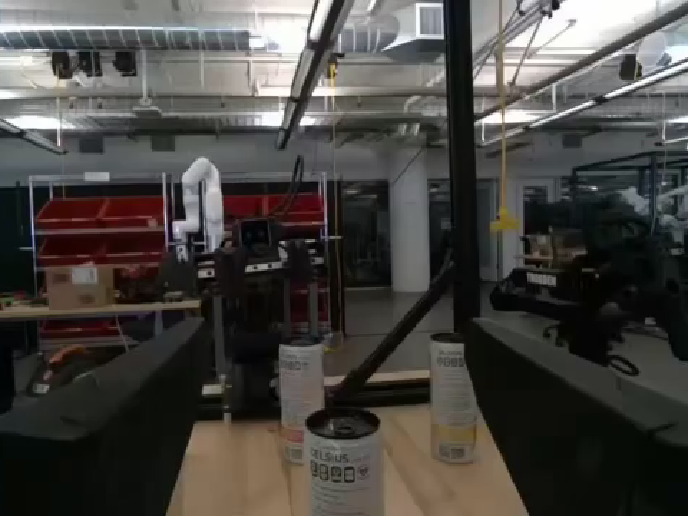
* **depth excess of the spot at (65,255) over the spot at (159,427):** 372.3 cm
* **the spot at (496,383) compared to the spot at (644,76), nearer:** the spot at (496,383)
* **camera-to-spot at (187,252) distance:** 277.3 cm
